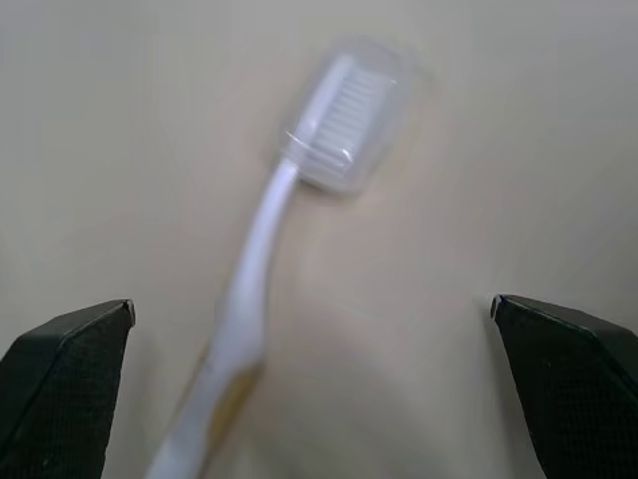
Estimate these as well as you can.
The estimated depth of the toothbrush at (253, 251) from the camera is 112 millimeters.
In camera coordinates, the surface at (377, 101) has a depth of 125 millimeters.
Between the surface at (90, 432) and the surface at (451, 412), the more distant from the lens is the surface at (451, 412).
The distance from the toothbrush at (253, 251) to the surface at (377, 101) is 46 millimeters.
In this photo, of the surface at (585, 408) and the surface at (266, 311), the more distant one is the surface at (266, 311).
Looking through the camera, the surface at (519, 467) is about 95 millimeters away.
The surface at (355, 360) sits 107 millimeters from the camera.
